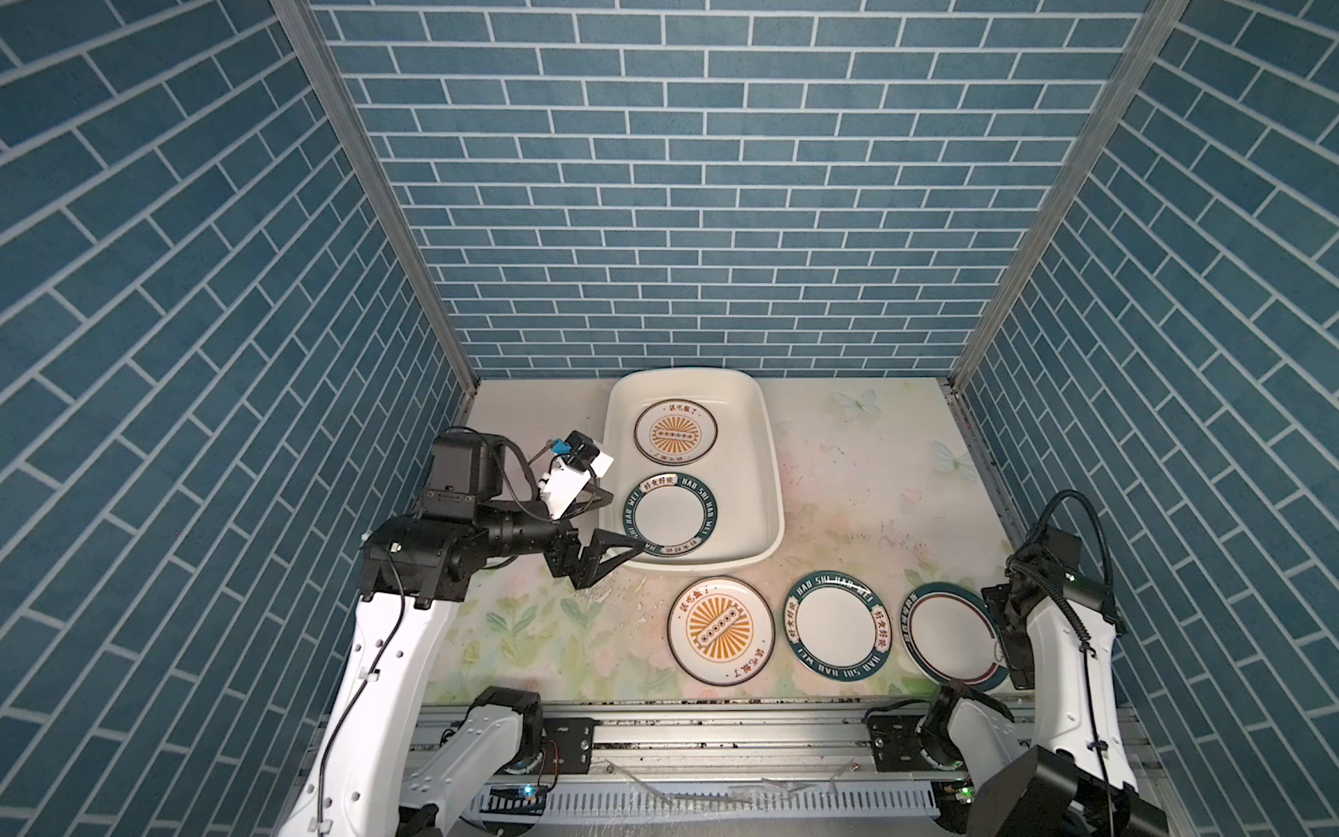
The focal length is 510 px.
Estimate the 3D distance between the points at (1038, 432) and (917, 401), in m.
0.275
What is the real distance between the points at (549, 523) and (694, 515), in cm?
47.4
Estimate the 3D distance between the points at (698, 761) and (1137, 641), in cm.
68.4
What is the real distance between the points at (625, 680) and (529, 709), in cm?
18.8
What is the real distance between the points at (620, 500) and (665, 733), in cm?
41.1
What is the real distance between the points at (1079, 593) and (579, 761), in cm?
67.8
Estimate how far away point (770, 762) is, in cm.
74.4
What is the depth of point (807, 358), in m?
1.232
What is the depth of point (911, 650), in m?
0.832
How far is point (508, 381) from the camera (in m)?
1.274
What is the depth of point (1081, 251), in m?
0.886
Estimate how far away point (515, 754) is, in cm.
64.0
